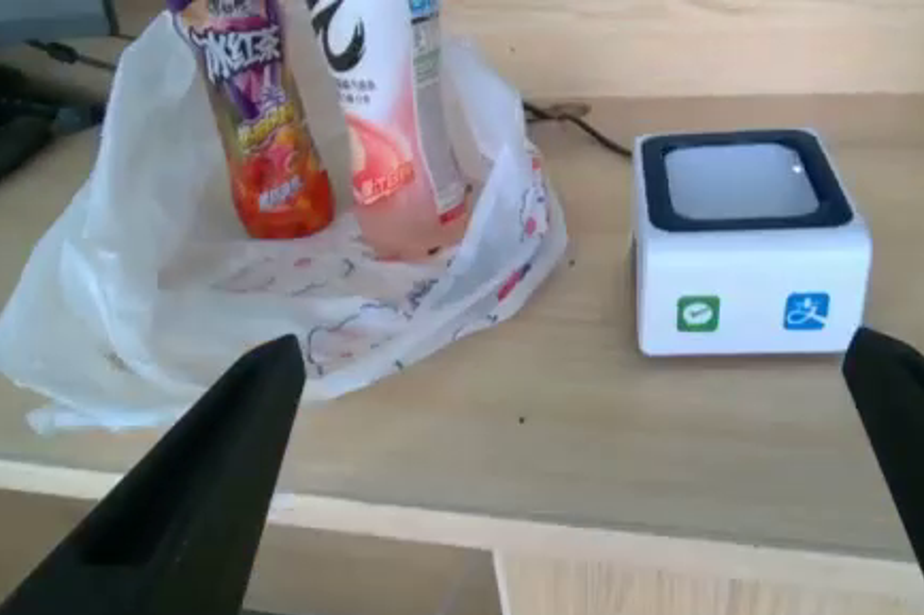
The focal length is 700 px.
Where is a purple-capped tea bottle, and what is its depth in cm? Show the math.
Position in the image: (256, 118)
Endpoints: (219, 125), (300, 98)
Size in the image = √((300 - 219)² + (125 - 98)²) = 85 px
Actual size ≈ 5.0 cm
Depth = focal length × actual size / size in the image = 700 × 5.0 / 85 = 41.2 cm
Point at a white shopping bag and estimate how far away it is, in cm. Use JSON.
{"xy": [213, 298], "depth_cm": 39.3}
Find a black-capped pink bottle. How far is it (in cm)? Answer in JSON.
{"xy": [394, 118], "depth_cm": 37.3}
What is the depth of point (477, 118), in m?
0.440
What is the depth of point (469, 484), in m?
0.284
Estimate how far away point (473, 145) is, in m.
0.448
